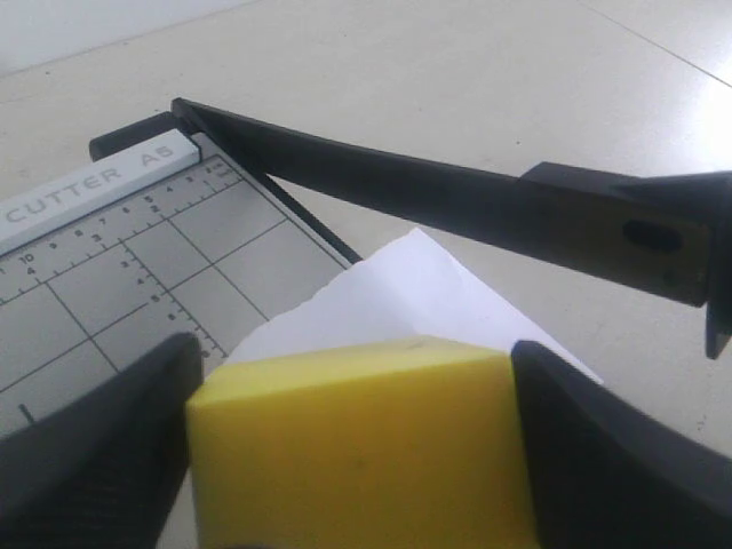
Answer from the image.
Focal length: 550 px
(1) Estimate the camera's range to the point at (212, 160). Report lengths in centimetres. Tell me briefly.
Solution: About 25.5 centimetres from the camera.
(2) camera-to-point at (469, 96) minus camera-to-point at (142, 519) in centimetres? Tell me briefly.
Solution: About 29.7 centimetres further away.
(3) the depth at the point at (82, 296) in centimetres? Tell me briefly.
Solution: Maybe 20.4 centimetres.
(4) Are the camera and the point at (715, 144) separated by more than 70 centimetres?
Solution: no
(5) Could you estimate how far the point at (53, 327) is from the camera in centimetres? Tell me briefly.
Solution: 19.5 centimetres.
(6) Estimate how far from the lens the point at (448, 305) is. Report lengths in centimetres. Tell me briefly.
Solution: Maybe 22.8 centimetres.
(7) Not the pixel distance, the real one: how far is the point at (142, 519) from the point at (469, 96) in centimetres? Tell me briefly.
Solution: Estimated: 35.1 centimetres.
